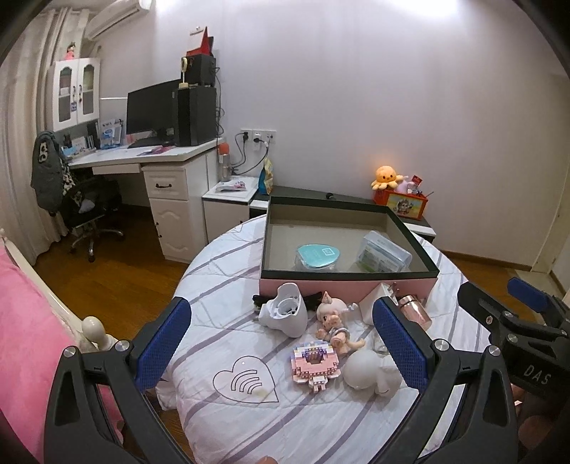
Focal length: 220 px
Along the optical axis, what's the offset from point column 287, row 307 to point column 145, row 317?
by 0.72 m

I'd like to know how much farther point column 445, row 248 is than point column 418, row 105 from where the camera is.
Point column 445, row 248 sits 0.48 m further back.

From the viewpoint of this shot, is point column 179, row 242 under 2 m away?
yes

distance camera point column 115, row 200
Point column 115, row 200 sits about 1.40 m away.

